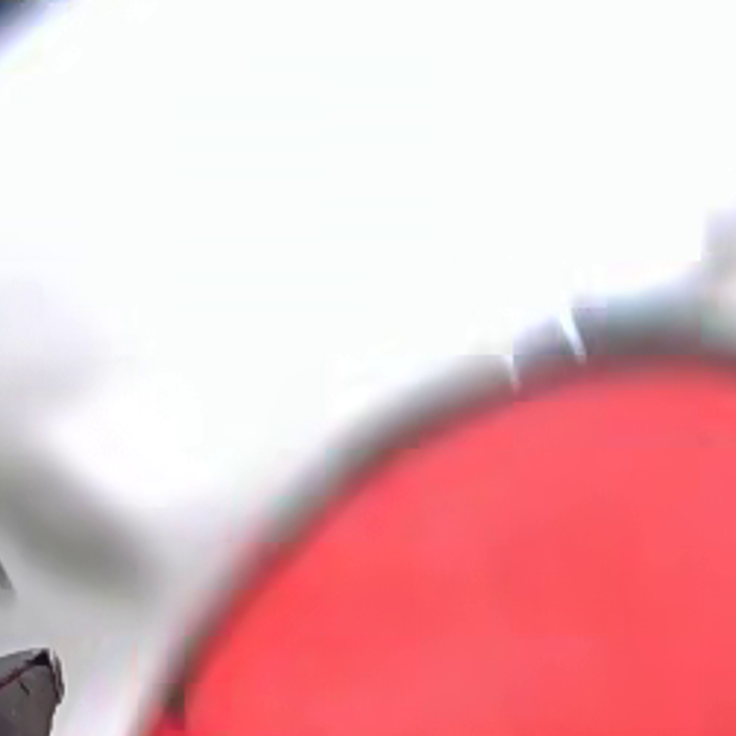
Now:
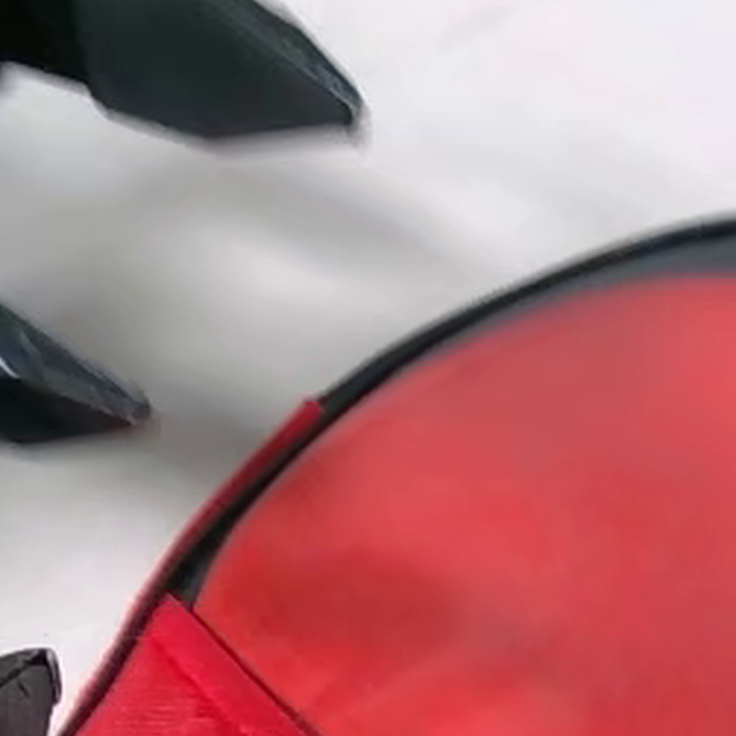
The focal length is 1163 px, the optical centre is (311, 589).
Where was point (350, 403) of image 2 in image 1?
[301, 537]
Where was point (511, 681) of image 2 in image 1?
out of view
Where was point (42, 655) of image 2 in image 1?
on the gripper
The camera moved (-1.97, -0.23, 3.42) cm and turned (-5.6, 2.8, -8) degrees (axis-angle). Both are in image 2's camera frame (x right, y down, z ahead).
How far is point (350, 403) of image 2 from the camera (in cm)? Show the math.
Match in image 1: (301, 537)
Lens distortion: small
Without the rotation = (301, 537) rotated by (5.6, -2.8, 8) degrees = (259, 418)
Disparity in x = 259 - 350 = -91 px
Pixels from centre = 259 - 311 = -52 px
Depth = (focal length * move right - pixels from centre * move ahead) / disparity = (1163 * (-1.97) - (-52) * 3.42) / (-91) = (-2291.11 - (-177.84)) / (-91) = -2113.27 / (-91) = 23.2 cm
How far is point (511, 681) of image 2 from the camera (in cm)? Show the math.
Match in image 1: out of view, so can't triangulate
Estimated depth ≈ 19.2 cm
